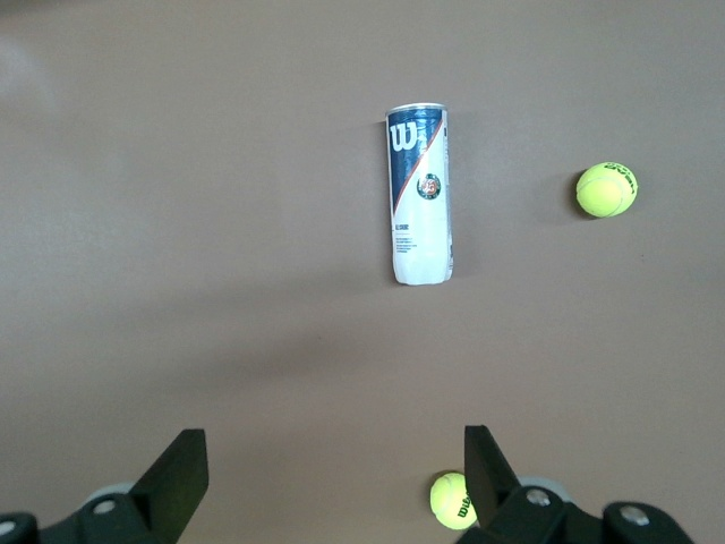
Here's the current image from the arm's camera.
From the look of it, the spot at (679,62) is 54.7 centimeters from the camera.
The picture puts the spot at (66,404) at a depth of 62.5 centimeters.
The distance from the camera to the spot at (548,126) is 56.2 centimeters.
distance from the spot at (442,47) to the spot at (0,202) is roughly 62.1 centimeters
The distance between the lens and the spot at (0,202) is 58.6 centimeters.
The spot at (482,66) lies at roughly 55.3 centimeters from the camera.
